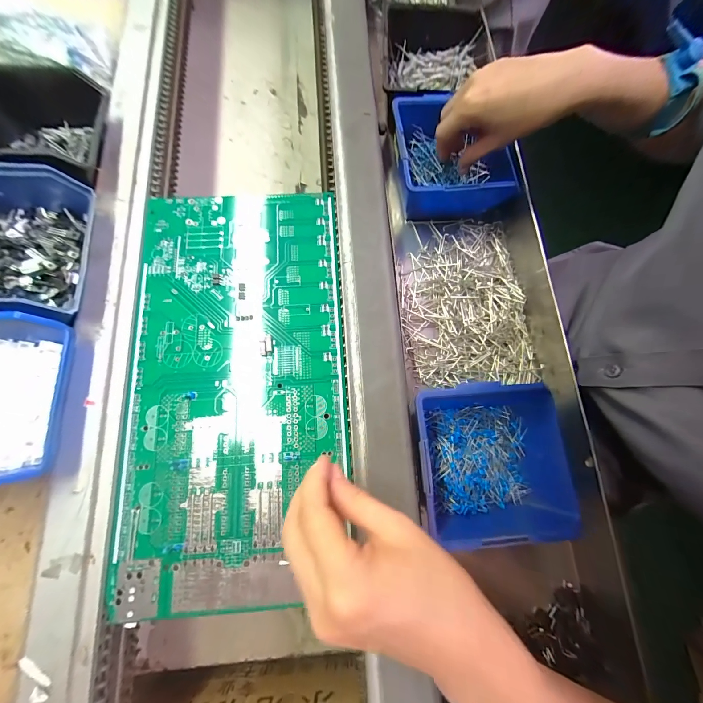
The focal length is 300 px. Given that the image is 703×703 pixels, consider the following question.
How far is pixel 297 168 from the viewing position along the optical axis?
452 millimetres

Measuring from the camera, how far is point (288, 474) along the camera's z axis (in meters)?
0.250

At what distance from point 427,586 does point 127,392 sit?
265 millimetres

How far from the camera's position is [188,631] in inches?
12.43

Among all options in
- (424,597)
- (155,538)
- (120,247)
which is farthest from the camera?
(120,247)

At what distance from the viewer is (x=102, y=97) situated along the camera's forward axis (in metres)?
0.305

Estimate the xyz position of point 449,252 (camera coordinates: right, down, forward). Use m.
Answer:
(0.113, -0.114, 0.352)

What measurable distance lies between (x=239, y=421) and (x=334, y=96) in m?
0.364

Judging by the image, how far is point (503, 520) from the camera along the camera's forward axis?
0.849 feet

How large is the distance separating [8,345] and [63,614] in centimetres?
20.4

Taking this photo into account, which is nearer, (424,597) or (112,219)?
(424,597)

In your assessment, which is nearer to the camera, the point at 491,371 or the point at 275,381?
the point at 275,381

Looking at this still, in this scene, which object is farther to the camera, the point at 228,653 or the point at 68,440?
the point at 228,653

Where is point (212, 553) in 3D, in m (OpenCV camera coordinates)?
(-0.107, 0.156, 0.234)

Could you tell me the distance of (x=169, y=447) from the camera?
0.824ft

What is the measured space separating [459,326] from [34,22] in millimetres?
529

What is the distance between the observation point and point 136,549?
233mm

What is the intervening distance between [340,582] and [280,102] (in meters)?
0.624

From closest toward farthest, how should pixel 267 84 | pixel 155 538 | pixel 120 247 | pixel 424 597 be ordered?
1. pixel 424 597
2. pixel 155 538
3. pixel 120 247
4. pixel 267 84

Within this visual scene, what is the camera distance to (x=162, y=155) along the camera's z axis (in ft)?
1.096

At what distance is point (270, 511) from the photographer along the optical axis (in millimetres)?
244

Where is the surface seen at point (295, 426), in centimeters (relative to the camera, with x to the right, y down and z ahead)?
(-4.8, 6.4, 26.0)

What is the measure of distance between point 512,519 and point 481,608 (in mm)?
131
